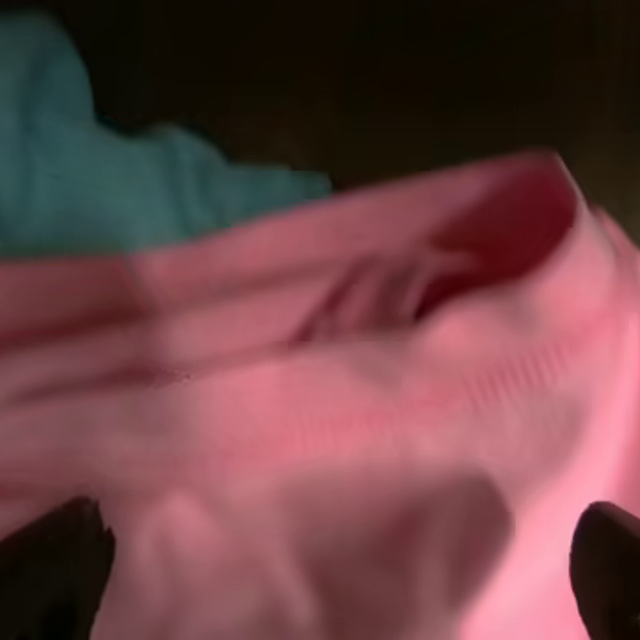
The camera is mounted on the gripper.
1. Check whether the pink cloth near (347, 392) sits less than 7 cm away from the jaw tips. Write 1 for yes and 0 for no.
1
